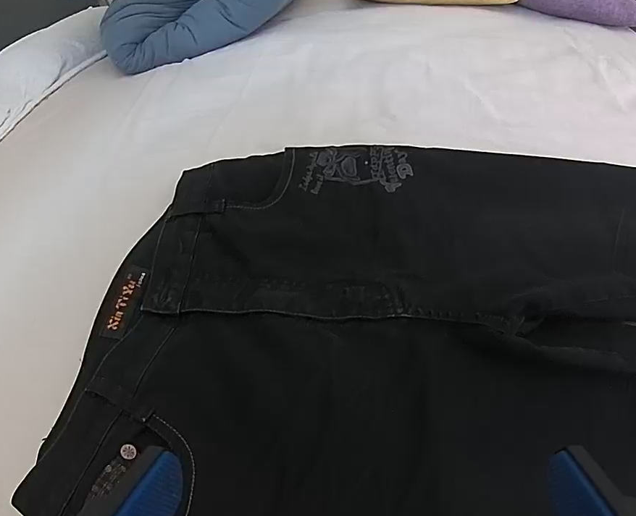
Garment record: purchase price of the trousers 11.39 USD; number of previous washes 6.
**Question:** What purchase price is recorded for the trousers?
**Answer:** The recorded purchase price of the trousers is 11.39 USD.

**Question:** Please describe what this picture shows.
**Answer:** A pair of black trousers lies on a white-covered bed, with soft bedding along the far edge and two blue gripper tips at the bottom of the view.

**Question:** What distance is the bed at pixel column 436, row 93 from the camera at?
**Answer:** Approximately 57.0 cm

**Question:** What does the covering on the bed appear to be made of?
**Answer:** Woven fabric

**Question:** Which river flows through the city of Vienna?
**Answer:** The Danube

